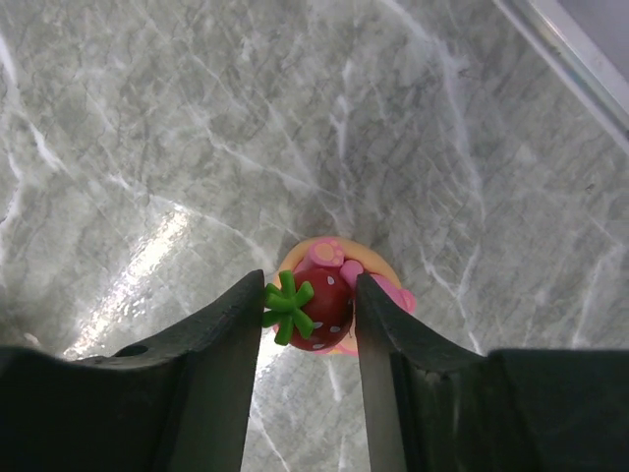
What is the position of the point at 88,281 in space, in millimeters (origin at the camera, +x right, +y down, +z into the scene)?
(-111, 23, 182)

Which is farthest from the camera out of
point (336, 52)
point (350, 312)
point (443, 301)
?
point (443, 301)

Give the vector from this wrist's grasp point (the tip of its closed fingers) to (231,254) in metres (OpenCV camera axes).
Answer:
(-0.038, -0.009, 0.035)

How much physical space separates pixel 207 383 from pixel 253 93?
131mm

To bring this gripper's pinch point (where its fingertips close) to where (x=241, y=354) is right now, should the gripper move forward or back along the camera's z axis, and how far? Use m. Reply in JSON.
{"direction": "back", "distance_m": 0.046}

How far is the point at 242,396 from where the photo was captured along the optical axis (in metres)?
0.106

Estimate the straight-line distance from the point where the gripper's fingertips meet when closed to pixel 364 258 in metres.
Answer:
0.033

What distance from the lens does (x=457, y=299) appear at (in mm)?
198

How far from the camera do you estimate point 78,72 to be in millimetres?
162

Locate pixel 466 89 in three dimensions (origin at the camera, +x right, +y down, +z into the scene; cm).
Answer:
(6.6, -6.6, 17.6)

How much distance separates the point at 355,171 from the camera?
180 millimetres

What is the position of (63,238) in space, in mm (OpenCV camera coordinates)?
(-120, 2, 177)

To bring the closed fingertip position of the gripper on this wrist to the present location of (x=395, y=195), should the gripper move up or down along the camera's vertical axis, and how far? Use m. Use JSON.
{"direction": "up", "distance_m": 0.037}

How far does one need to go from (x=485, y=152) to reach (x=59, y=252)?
0.205m

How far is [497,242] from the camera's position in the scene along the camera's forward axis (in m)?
0.193

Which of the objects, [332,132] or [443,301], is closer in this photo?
[332,132]

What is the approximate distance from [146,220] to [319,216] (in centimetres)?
8.0

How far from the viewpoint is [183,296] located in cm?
18.7

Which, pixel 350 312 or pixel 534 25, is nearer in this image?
pixel 350 312

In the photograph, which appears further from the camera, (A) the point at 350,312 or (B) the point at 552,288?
(B) the point at 552,288

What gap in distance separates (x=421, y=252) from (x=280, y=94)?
10.0 centimetres

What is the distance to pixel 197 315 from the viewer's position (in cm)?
10.0

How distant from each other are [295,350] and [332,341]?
59 mm

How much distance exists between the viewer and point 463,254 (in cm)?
19.3

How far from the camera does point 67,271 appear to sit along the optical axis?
180 millimetres

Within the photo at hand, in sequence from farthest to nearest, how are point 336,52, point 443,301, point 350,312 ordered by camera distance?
point 443,301 → point 336,52 → point 350,312
